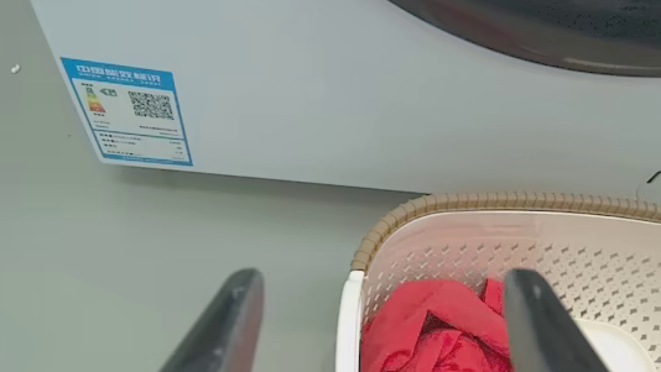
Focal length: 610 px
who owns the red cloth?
can't tell from the photo
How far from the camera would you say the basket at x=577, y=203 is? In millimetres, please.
The depth is 383 millimetres.
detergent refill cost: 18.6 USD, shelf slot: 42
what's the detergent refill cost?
18.6 USD
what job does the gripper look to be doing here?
It looks like it's handling laundry next to a washing machine.
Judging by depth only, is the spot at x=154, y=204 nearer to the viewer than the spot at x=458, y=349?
no
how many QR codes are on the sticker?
just one
